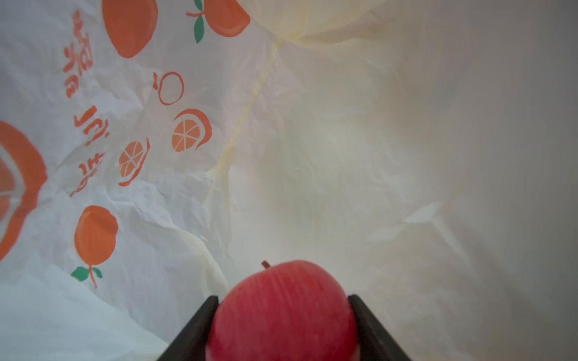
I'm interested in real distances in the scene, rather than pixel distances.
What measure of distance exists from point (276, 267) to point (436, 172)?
143 millimetres

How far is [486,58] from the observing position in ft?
0.413

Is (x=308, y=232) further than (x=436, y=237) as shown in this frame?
Yes

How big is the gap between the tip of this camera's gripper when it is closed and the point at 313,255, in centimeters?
12.7

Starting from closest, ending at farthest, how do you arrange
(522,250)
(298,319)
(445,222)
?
(298,319)
(522,250)
(445,222)

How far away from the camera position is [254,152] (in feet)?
0.792

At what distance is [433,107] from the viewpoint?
0.148 metres

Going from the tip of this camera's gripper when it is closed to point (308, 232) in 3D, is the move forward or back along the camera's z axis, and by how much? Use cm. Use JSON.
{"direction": "forward", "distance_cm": 12.7}

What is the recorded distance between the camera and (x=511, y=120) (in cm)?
12.1

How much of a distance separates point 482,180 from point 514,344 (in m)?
0.100

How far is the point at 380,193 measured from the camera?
0.608 feet

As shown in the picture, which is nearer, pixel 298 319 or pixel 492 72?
pixel 298 319

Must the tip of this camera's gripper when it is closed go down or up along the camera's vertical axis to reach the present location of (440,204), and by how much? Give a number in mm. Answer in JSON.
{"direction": "up", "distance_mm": 41}

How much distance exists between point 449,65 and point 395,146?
0.059 meters

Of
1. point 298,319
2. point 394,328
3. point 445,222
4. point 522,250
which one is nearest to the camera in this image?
point 298,319

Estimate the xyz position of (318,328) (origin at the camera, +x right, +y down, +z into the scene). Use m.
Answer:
(0.011, 0.041, 0.064)

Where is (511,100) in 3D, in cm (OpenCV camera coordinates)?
(13.5, -5.1, 12.0)

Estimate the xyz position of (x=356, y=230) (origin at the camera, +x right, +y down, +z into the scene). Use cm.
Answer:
(7.3, 3.7, 20.2)

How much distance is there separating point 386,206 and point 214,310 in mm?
161

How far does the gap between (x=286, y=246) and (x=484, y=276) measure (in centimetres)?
16.2

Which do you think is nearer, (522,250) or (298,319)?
(298,319)

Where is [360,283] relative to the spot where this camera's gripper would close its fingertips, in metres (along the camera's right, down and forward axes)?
(0.076, 0.033, 0.101)

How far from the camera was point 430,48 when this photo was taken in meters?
0.145

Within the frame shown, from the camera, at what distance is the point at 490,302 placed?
0.136 meters

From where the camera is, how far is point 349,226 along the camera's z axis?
0.206 m

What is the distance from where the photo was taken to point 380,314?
0.184m

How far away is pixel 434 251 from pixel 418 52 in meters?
0.142
